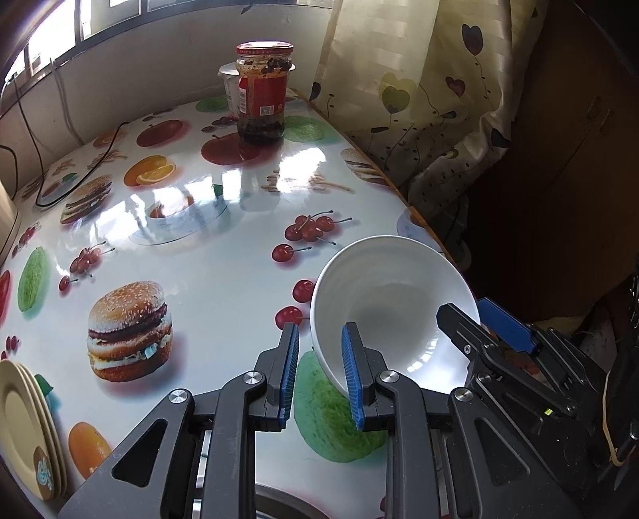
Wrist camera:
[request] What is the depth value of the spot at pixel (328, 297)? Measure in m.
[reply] 0.134m, roughly.
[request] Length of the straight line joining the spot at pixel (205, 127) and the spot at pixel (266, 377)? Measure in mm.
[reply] Estimated: 371mm.
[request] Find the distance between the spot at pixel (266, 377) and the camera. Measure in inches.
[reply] It's roughly 3.1in from the lens.
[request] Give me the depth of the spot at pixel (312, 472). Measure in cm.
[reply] Maybe 12.5cm.
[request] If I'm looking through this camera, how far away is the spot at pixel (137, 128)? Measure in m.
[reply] That's 0.295m.
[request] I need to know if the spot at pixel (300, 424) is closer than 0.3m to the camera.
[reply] Yes
